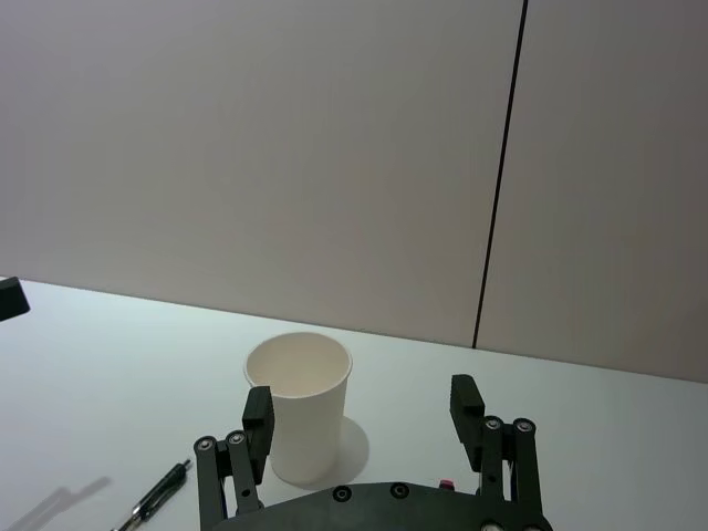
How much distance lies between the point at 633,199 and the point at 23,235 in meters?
0.832

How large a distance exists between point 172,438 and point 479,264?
1.261 feet

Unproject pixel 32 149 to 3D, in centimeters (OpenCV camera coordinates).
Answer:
(-44.3, -16.2, 59.9)

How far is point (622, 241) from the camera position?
45.9 cm

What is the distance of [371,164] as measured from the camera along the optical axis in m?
0.496

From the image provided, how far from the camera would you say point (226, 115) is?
514 millimetres

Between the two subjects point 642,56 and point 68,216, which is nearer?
point 642,56

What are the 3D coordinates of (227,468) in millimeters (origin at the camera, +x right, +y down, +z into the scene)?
(-41, 68, 145)

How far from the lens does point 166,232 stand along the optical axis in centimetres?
60.7

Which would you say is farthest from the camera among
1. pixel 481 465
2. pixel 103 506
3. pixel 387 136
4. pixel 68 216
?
pixel 68 216

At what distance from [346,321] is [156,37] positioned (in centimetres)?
41.3

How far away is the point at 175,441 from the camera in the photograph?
1.434ft

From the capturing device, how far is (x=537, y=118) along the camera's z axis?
432 mm

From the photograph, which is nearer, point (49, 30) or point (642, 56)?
point (642, 56)

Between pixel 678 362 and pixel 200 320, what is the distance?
1.986ft

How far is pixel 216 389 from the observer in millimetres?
502

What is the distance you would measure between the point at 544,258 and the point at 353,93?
0.280 meters

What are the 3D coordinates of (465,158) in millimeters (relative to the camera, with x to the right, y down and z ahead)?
(122, -115, 467)

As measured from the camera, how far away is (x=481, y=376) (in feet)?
1.703

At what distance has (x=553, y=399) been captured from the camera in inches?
19.37

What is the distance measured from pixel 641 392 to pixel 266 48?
57.4cm

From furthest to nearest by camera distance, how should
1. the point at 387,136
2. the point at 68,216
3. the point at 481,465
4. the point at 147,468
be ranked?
the point at 68,216, the point at 387,136, the point at 147,468, the point at 481,465
